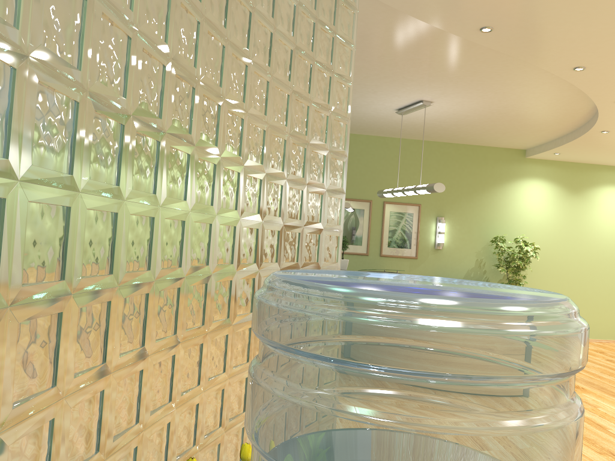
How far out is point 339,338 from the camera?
385 millimetres

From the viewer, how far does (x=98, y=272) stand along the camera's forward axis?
3.75 feet

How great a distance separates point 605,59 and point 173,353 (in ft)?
15.9

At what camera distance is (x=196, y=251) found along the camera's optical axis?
169 cm

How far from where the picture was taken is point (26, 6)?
32.8 inches

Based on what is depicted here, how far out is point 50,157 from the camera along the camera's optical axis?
0.93m

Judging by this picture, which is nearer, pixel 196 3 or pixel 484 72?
pixel 196 3

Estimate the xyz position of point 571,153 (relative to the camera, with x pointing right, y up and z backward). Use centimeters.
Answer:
(459, 133, -925)

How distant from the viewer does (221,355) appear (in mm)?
1927

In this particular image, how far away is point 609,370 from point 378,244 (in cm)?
402

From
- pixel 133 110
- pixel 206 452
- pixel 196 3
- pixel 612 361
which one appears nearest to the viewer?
pixel 133 110

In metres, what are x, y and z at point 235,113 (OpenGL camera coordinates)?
(-0.26, 0.42, -1.91)

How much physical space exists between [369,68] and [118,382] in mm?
5285

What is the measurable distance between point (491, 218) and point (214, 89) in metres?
8.91

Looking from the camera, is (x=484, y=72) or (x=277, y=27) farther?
(x=484, y=72)

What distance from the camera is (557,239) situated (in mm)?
9976

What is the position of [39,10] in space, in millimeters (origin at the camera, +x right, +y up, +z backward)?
(-435, 358, -867)

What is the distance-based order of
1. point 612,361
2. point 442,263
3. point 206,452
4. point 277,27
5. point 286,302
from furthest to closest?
point 442,263 → point 612,361 → point 277,27 → point 206,452 → point 286,302

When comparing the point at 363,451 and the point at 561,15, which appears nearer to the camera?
the point at 363,451

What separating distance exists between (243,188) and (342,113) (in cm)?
101

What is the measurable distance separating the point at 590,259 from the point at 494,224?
1.99m

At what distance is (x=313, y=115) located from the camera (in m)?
2.56

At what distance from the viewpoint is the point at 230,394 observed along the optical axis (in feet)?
6.60
